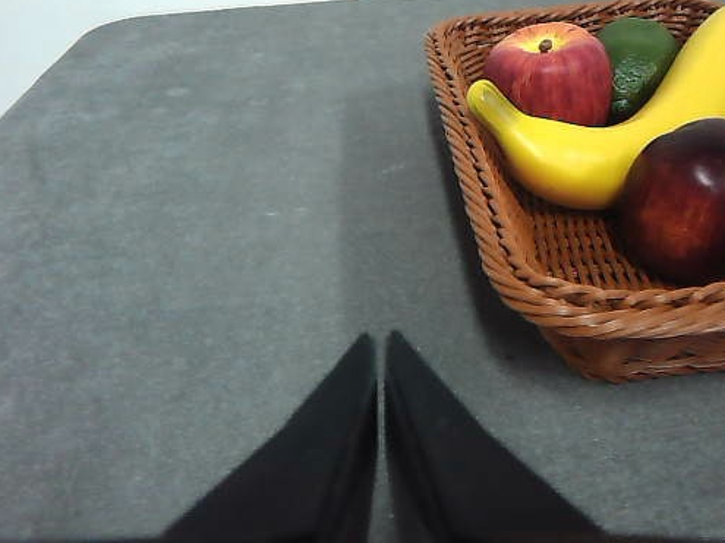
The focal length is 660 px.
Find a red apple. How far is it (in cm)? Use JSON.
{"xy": [551, 68], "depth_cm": 33.8}
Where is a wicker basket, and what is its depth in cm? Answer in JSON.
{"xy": [620, 324], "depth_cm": 20.5}
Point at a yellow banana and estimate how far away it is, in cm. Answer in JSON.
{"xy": [573, 166], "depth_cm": 30.4}
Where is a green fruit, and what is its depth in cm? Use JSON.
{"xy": [642, 49], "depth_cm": 38.5}
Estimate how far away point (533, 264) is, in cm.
29.5
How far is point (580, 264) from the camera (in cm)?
30.6
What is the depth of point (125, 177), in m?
0.423
